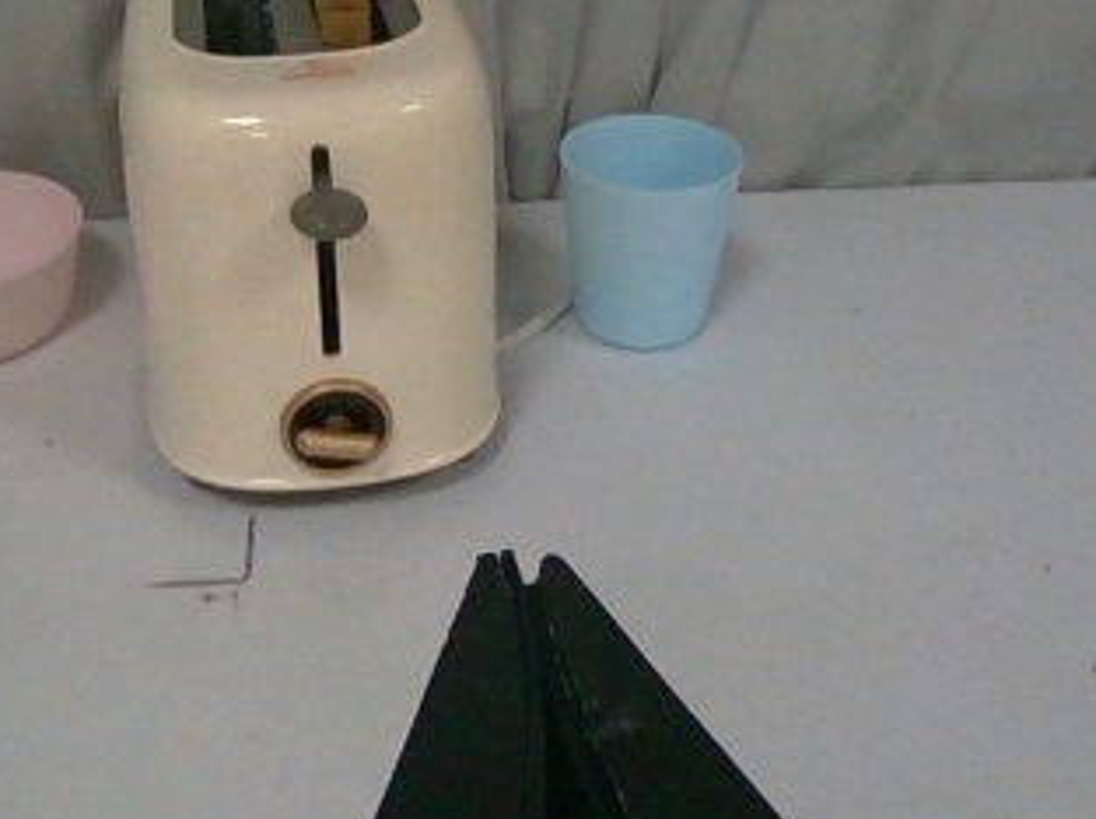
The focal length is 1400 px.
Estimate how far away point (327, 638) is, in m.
0.46
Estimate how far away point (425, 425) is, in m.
0.50
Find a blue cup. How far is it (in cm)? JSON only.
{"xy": [635, 267], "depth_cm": 57.6}
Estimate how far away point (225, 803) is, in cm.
40.2
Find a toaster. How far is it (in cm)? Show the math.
Position in the image: (306, 183)
Opposite edges: (132, 219), (492, 189)
Size in pixels = √((492 - 132)² + (219 - 189)²) = 361 px
Physical size ≈ 12.2 cm
Distance from the camera = focal length · physical size / size in pixels = 1400 · 12.2 / 361 = 47.3 cm
